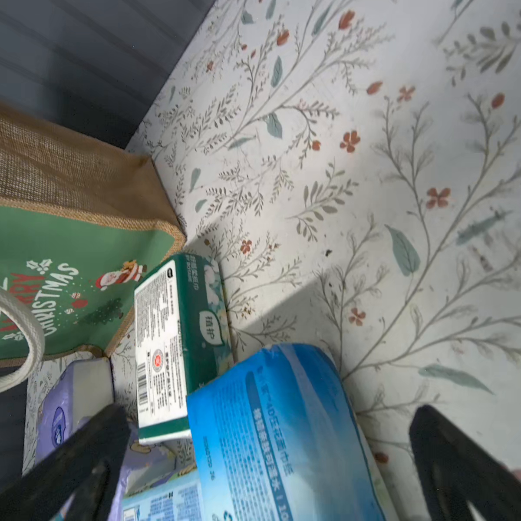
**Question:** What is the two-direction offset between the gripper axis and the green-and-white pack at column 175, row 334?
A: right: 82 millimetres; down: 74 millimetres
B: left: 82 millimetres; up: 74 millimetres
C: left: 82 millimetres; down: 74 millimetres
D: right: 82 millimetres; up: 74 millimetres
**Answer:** C

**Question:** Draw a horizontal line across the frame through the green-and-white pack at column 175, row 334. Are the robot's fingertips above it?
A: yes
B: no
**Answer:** B

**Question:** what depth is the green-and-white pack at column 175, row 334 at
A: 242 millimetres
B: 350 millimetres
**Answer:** A

